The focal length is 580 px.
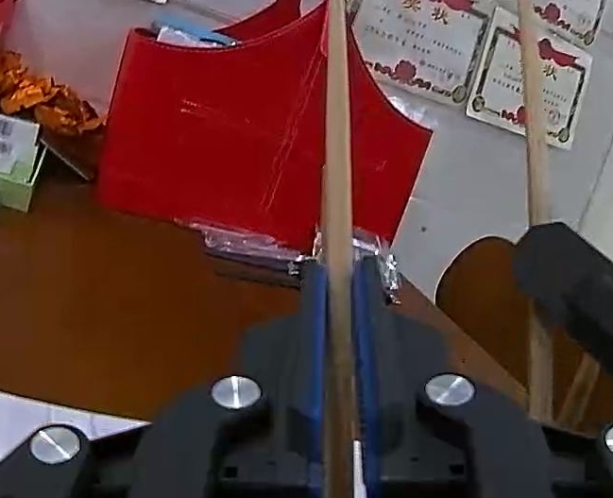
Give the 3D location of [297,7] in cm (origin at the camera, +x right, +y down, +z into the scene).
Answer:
(-1.4, -34.7, 79.2)

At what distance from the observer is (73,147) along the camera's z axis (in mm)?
691

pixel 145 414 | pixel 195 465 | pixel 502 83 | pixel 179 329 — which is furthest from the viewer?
pixel 502 83

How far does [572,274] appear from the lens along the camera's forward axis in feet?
0.39

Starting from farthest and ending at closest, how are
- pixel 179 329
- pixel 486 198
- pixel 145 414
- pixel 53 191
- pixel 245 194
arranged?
pixel 486 198, pixel 245 194, pixel 53 191, pixel 179 329, pixel 145 414

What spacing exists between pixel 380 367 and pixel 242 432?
0.084ft

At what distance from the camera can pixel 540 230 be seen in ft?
0.43

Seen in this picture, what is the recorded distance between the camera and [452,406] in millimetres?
82

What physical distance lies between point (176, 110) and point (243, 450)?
2.024 feet

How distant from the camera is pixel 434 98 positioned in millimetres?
969

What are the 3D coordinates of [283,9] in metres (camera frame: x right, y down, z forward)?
(-0.035, -0.345, 0.799)

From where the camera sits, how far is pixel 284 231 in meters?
0.75

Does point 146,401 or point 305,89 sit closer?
point 146,401

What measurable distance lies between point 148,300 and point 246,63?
0.990 ft

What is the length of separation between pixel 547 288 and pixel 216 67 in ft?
1.90

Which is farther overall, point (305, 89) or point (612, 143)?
point (612, 143)

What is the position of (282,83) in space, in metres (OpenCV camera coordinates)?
(-0.028, -0.192, 0.663)

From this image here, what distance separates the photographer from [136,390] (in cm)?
37.8

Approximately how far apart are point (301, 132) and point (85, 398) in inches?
17.49

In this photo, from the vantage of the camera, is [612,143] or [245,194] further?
[612,143]

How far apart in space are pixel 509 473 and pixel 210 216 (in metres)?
0.67

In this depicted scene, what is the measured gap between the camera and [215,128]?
0.67m

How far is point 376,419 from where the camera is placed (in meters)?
0.09
